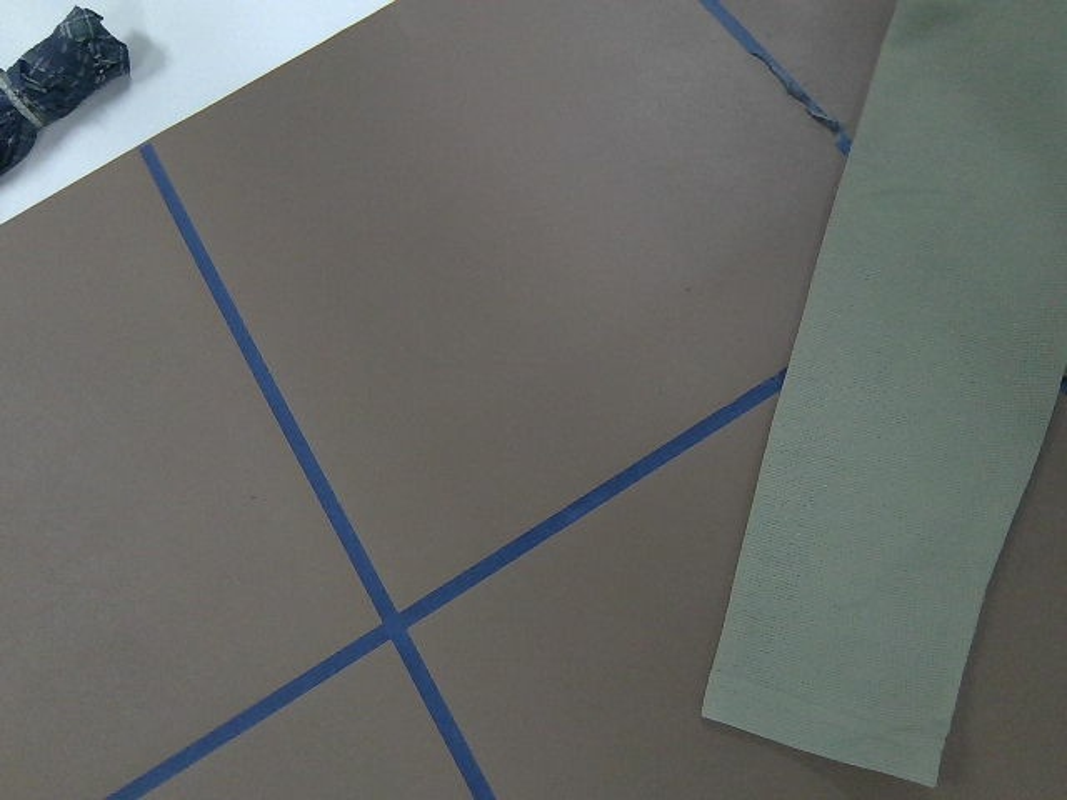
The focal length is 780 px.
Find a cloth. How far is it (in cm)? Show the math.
Pixel: (50, 82)
Opposite edges: (21, 58), (66, 114)
Apparent span = √((66 − 21)² + (114 − 58)²) = 72 px
True span ≈ 6.1 cm
Depth = focal length × true span / apparent span = 780 × 6.1 / 72 = 66.1 cm
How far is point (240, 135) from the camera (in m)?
0.56
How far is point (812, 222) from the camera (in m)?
0.49
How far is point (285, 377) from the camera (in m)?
0.49
